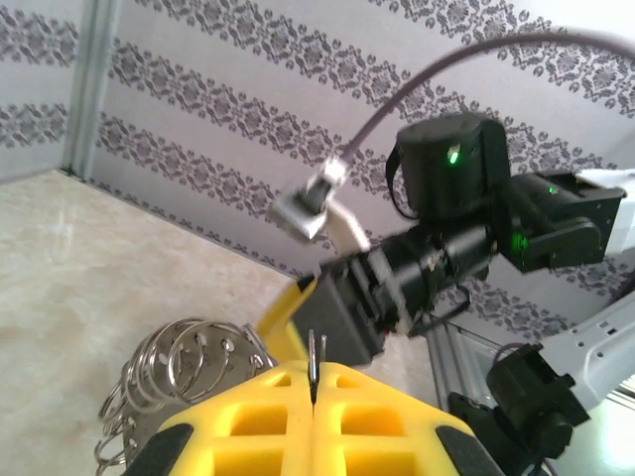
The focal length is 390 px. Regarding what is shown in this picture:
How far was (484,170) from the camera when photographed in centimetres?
26.5

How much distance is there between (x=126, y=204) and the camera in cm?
66.9

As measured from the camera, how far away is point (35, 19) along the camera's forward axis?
559 mm

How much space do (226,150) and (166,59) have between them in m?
0.180

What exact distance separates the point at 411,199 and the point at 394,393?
0.744ft

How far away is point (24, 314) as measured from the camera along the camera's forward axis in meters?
0.393

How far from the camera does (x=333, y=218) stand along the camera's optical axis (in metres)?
0.275

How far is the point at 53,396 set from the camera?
332 millimetres

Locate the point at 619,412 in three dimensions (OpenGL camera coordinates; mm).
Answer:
(536, -297, -671)

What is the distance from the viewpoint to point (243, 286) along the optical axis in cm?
59.1

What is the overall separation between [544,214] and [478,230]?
0.142 ft

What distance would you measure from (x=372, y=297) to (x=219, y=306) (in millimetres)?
331

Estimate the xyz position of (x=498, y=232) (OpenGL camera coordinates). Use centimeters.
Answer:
(13.9, 0.6, -28.7)

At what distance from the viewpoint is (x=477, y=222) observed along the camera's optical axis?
28.5cm

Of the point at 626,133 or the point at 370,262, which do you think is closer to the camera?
the point at 370,262

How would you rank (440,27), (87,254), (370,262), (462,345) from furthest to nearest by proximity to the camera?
(462,345), (440,27), (87,254), (370,262)

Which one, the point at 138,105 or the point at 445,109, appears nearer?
the point at 445,109

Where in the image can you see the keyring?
[180, 372]
